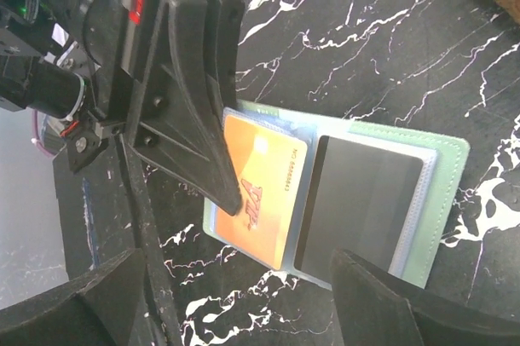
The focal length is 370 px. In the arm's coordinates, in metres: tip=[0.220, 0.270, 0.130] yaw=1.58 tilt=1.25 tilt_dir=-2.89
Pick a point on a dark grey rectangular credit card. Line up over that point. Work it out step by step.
Dark grey rectangular credit card: pixel (364, 176)
Going straight down, the gripper lands at: (314, 273)
Gap right in the image ≈ 0.041 m
Gap up in the image ≈ 0.045 m
Image right, in the arm's axes = (cos(yaw), sin(yaw)) = (cos(1.58), sin(1.58)) = (-0.009, 1.000)
Image up, in the arm's axes = (-sin(yaw), cos(yaw)) = (-1.000, -0.009)
Move = gap right · image right + gap up · image up = 0.041 · (-0.009, 1.000) + 0.045 · (-1.000, -0.009) = (-0.045, 0.041) m
Goal = tip + move = (0.220, 0.270) + (-0.045, 0.041) = (0.175, 0.311) m
Distance to move = √((-0.045)² + 0.041²) = 0.061 m
Lined up already (within 0.02 m)? 0.061 ≥ 0.02, so no
